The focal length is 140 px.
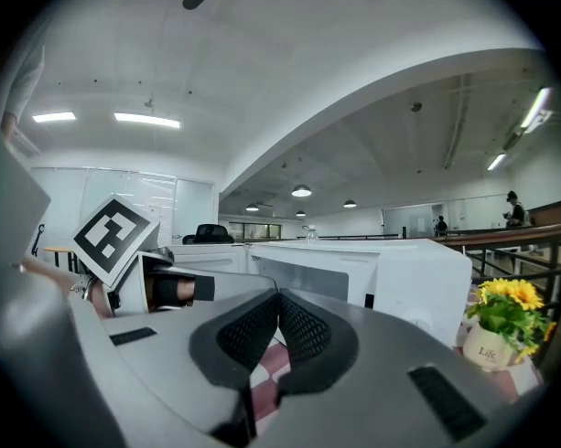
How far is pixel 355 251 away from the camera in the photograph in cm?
17.4

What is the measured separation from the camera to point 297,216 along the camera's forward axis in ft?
20.380

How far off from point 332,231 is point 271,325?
6.069 meters

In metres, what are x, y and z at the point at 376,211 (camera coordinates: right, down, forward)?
(3.562, -0.460, 4.494)

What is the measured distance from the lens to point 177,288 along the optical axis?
0.091 metres

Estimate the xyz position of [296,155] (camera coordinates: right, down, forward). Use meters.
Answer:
(0.428, -1.780, 3.362)

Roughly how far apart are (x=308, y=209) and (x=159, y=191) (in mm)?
5327

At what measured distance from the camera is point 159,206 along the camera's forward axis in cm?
255.1

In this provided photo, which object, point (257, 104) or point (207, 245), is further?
point (257, 104)

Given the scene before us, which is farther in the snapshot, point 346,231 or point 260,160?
point 346,231

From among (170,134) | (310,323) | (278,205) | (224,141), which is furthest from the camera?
(278,205)

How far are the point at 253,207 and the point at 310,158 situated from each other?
124.42 inches

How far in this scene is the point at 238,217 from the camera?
5.719 meters

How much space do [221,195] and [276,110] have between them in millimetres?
2542

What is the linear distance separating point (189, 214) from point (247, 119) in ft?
8.272

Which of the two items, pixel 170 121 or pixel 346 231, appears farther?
pixel 346 231

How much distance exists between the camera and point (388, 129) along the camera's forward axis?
204.4cm

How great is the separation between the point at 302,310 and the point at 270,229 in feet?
19.465

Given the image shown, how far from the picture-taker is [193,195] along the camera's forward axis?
3.045m

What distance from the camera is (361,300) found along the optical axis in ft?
0.526

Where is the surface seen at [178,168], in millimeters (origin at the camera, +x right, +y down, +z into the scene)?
(-2506, -1367, 2821)

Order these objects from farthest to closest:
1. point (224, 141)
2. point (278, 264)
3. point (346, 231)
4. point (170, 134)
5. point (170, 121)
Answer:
point (346, 231) > point (224, 141) > point (170, 134) > point (170, 121) > point (278, 264)

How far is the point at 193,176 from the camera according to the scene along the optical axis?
9.923 ft
